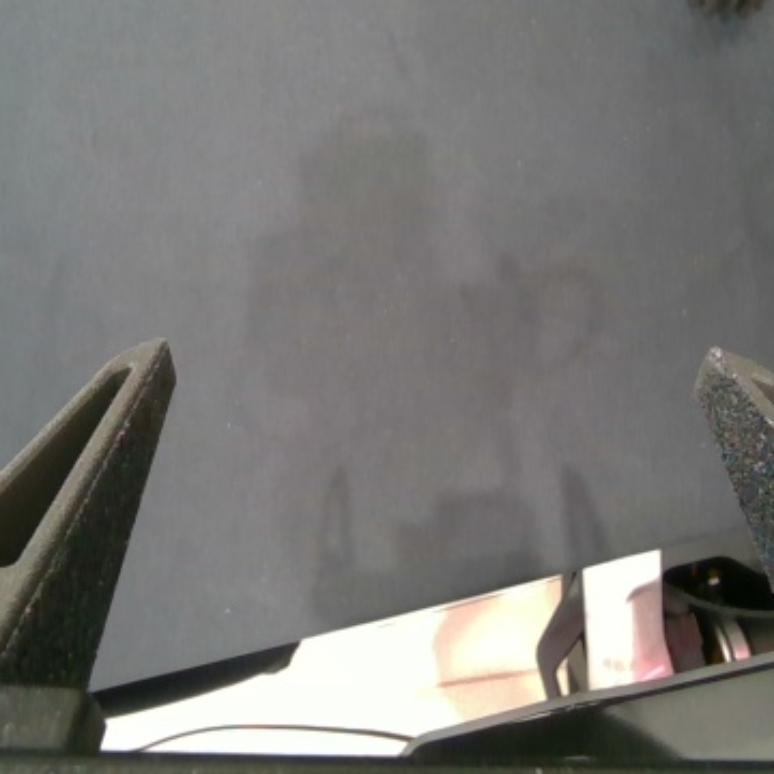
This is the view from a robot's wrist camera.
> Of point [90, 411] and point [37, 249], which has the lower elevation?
point [37, 249]
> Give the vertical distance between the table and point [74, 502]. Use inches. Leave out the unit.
9.7
